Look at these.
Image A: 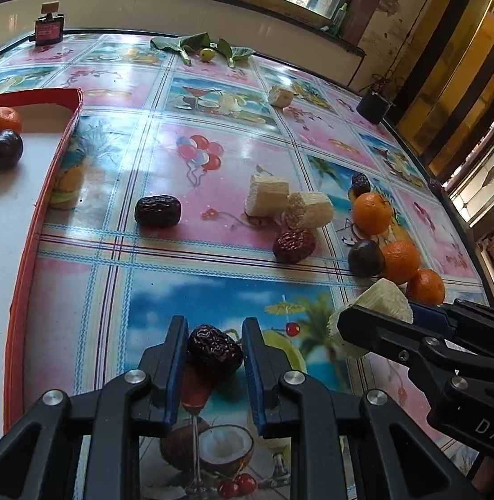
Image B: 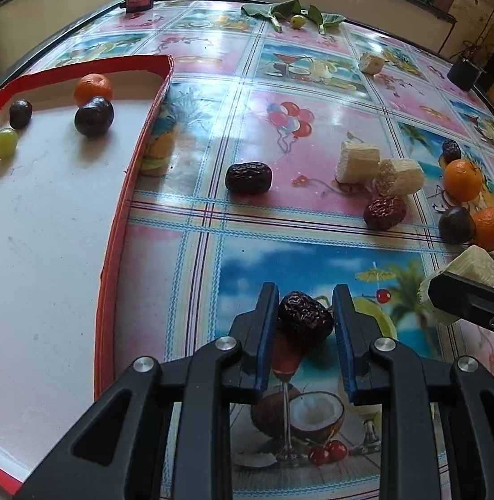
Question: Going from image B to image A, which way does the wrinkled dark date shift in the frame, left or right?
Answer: left

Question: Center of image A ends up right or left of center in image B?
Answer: right

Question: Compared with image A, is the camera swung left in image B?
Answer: yes

